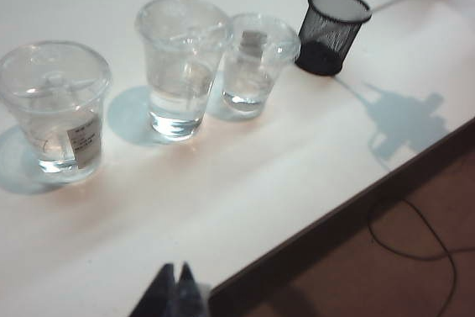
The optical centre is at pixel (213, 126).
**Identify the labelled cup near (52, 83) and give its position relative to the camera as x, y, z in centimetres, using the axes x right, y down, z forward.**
-13.5, -3.6, 32.1

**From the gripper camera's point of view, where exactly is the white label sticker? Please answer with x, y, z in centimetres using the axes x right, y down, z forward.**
-11.9, 1.0, 35.2

